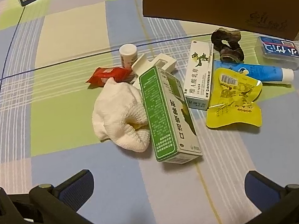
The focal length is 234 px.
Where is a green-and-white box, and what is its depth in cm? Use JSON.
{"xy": [168, 118], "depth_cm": 28.6}
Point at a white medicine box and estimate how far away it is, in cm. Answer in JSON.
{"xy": [200, 75], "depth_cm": 37.6}
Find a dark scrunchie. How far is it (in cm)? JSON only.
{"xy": [227, 43], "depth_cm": 44.6}
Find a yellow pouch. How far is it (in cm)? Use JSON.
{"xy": [234, 100], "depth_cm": 35.8}
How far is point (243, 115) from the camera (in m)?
0.343
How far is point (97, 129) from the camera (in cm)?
32.2
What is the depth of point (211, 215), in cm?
28.6
